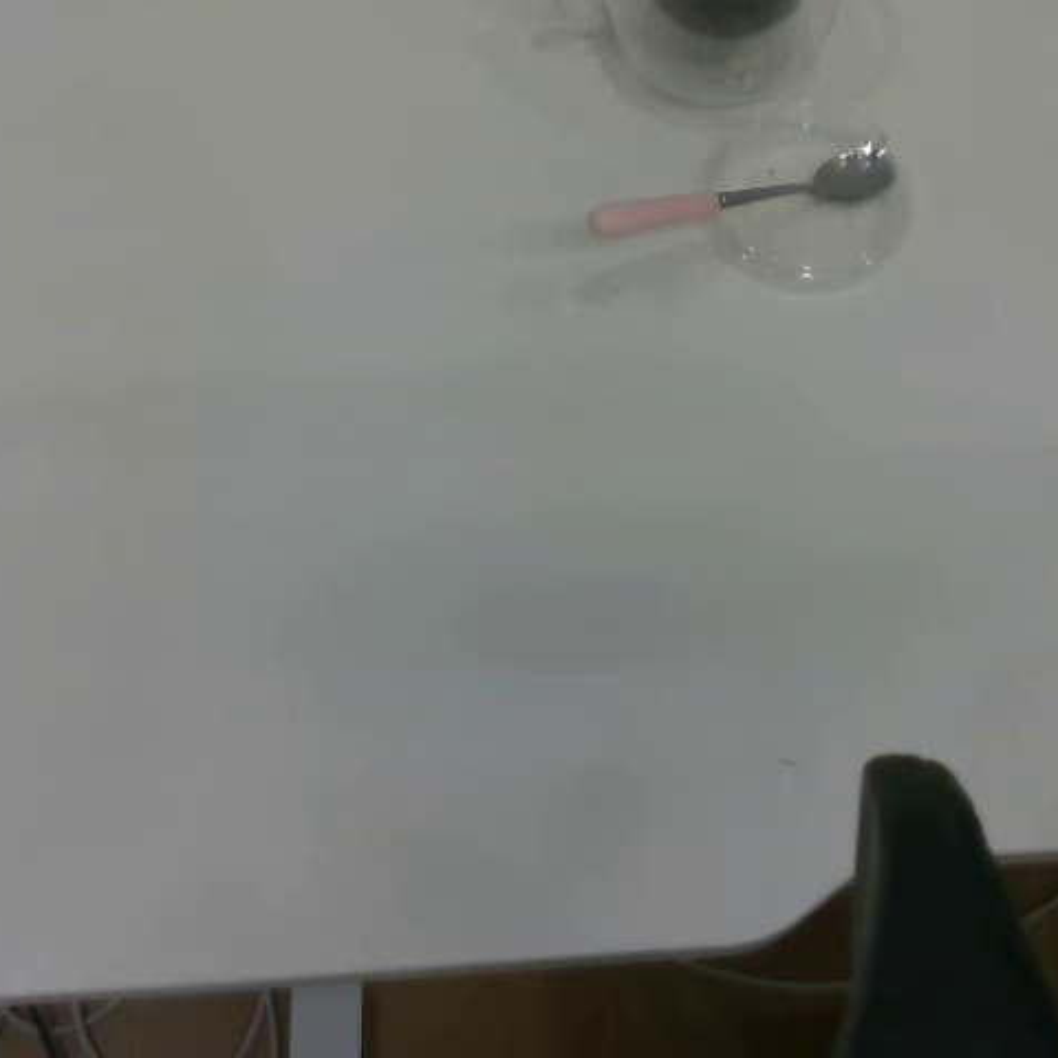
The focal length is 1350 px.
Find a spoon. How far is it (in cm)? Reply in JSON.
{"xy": [856, 175], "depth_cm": 59.1}
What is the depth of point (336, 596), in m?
0.50
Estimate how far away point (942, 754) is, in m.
0.48
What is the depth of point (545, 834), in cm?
46.7
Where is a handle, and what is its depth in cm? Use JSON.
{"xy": [616, 219], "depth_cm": 58.0}
